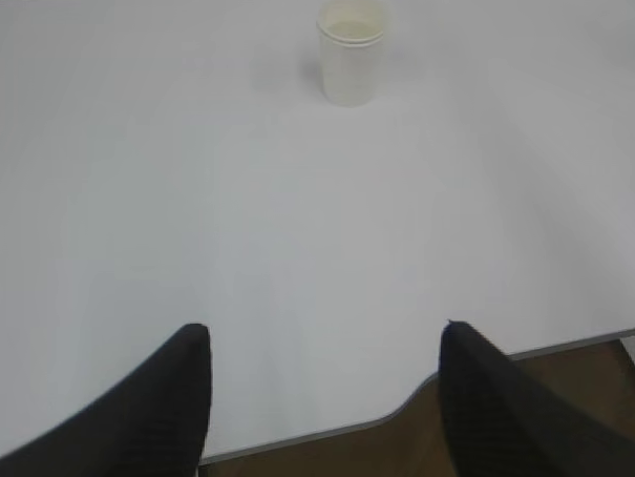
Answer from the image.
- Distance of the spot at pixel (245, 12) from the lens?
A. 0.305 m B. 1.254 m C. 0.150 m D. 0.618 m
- D
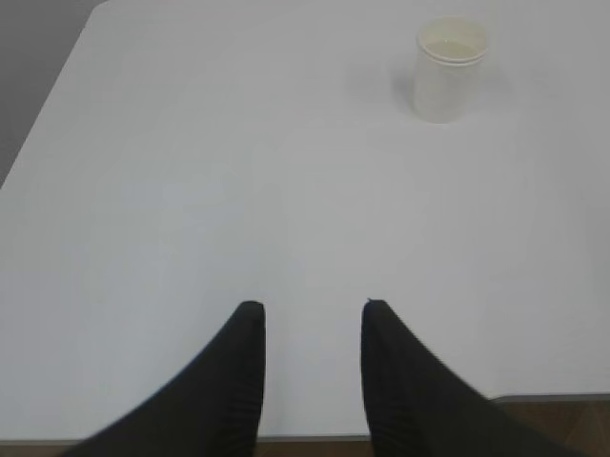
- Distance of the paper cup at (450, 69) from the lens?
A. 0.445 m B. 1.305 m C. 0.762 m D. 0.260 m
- A
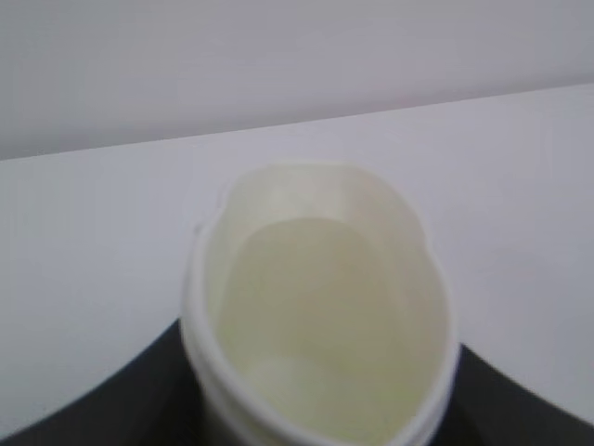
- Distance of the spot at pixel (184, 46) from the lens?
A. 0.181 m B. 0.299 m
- B
